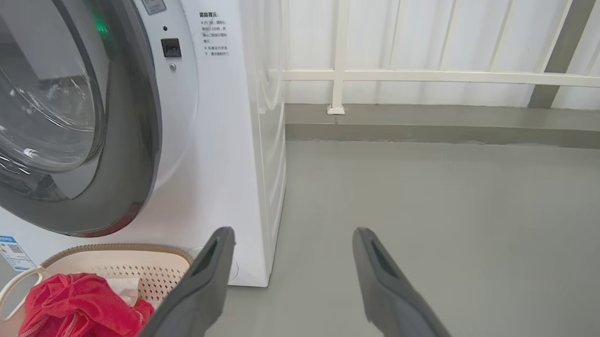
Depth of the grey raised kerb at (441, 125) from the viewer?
1.261 m

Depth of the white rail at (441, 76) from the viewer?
1.309 m

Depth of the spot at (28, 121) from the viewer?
0.473 m

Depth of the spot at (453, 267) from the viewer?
0.688 m

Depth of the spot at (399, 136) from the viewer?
1.284 m

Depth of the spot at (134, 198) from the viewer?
0.402 m

